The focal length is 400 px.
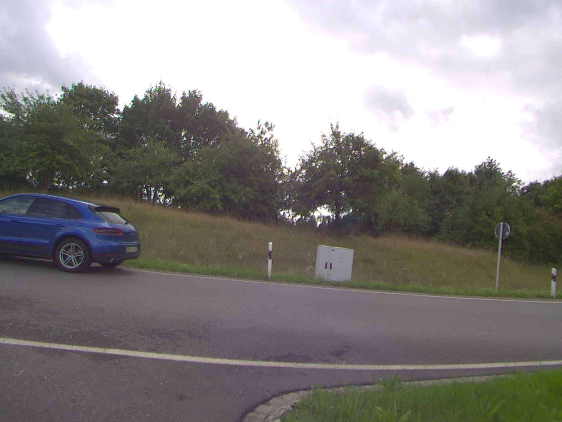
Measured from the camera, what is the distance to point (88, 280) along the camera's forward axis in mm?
8046

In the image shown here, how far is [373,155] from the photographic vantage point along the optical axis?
2095 cm

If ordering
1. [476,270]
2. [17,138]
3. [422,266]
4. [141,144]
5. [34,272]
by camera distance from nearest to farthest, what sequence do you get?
[34,272] → [422,266] → [476,270] → [17,138] → [141,144]

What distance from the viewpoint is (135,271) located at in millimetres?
10085

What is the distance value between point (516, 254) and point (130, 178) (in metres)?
28.5

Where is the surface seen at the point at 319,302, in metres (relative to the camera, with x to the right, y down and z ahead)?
(0.81, 1.87, 8.34)

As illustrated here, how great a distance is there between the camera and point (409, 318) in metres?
7.78

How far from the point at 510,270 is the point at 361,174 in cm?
1106

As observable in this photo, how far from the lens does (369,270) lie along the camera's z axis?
17318mm

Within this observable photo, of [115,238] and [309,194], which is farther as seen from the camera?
[309,194]

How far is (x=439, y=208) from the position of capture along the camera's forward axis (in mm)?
44092

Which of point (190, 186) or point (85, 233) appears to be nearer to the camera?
point (85, 233)

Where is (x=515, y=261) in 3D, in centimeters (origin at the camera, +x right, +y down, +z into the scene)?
(1595, 329, 2637)

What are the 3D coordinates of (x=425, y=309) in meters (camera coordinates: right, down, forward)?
(3.36, 2.20, 9.07)

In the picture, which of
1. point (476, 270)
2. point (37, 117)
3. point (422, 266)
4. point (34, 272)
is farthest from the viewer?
point (37, 117)

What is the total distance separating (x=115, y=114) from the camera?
39.8 m

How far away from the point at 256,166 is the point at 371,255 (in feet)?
40.9

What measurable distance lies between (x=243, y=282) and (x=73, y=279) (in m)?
3.92

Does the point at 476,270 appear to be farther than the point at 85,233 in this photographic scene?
Yes

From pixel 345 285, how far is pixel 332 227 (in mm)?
11599

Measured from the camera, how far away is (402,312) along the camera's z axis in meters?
8.39

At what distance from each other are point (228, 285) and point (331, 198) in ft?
43.5

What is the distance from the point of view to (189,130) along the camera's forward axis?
37.9m
